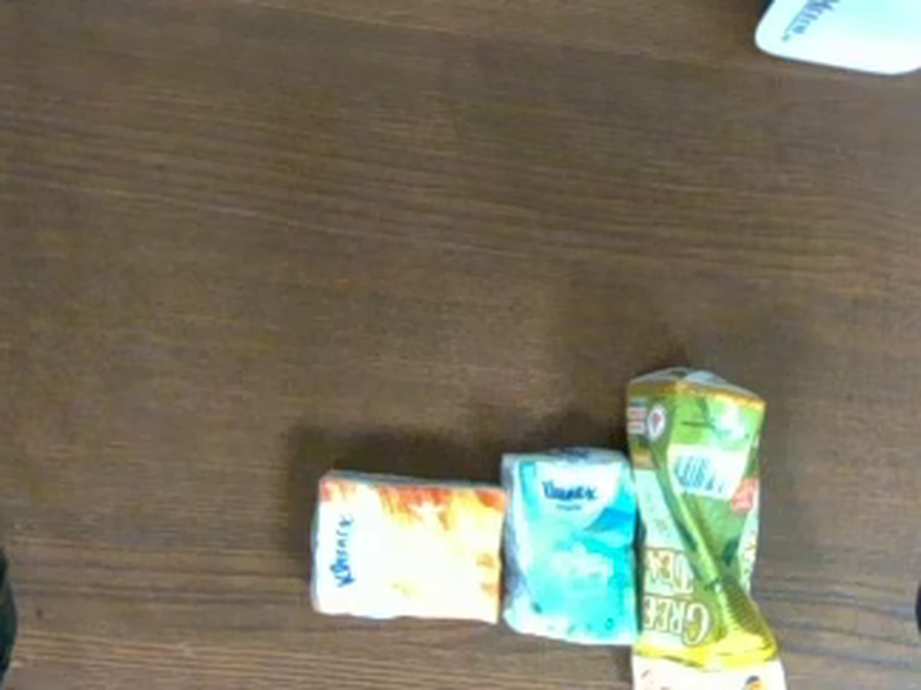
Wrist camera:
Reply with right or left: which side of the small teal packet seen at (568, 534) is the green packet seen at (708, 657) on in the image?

Right

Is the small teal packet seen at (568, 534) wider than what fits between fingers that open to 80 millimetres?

No

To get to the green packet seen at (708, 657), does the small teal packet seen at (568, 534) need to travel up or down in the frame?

Down

